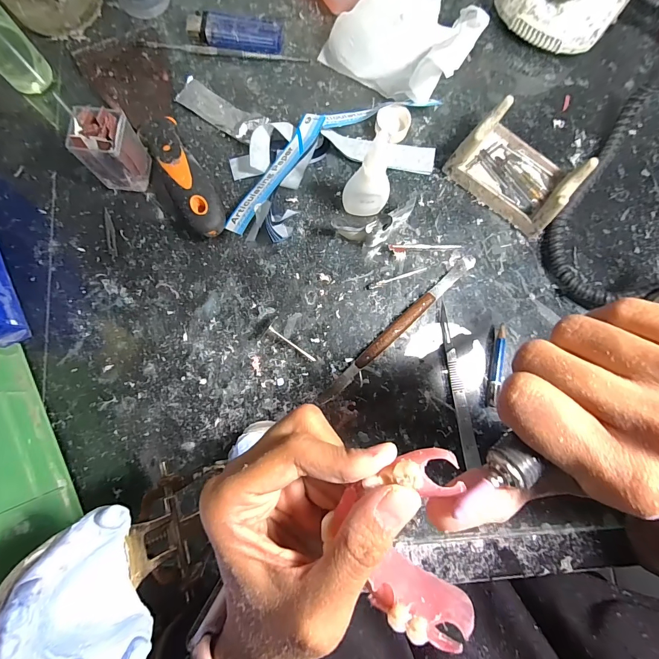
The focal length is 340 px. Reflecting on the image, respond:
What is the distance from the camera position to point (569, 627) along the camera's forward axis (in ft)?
0.727

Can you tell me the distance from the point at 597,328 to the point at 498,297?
6.80 inches

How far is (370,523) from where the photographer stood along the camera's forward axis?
12.4 cm

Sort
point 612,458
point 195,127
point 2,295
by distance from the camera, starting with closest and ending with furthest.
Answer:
point 612,458 → point 2,295 → point 195,127

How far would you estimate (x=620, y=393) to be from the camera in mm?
112

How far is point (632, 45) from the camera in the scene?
0.336 meters

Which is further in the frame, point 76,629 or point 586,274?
point 586,274

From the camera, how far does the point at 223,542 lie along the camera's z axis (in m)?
0.135

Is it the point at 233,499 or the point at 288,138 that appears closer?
the point at 233,499

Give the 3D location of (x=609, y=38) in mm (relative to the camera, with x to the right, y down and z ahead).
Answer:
(270, -279, 332)

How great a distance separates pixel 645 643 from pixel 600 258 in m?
0.273

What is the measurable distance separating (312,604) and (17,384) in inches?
10.47

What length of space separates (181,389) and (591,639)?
0.310m

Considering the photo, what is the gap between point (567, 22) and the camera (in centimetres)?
29.7

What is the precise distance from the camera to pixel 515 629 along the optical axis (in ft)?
0.774

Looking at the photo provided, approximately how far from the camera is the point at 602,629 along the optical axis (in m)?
0.212

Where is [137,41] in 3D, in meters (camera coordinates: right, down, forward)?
(-0.168, -0.253, 0.303)

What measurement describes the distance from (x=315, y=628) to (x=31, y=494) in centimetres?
21.8

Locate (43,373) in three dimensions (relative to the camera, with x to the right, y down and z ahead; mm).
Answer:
(-219, 34, 265)

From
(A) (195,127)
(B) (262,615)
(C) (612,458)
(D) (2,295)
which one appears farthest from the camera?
(A) (195,127)

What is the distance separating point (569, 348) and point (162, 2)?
16.73 inches

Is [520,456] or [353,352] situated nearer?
[520,456]

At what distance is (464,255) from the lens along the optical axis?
294 millimetres
